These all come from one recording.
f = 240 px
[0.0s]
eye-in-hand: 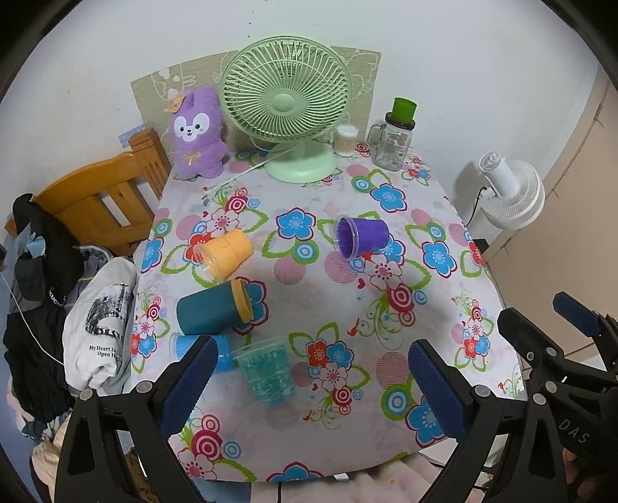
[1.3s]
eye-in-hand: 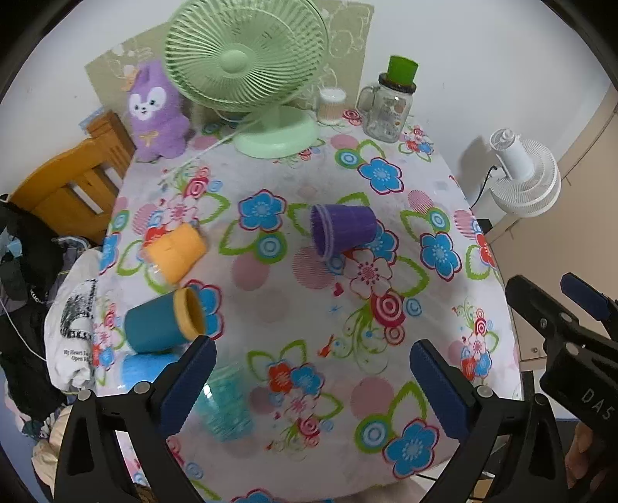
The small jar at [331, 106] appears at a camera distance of 400mm.
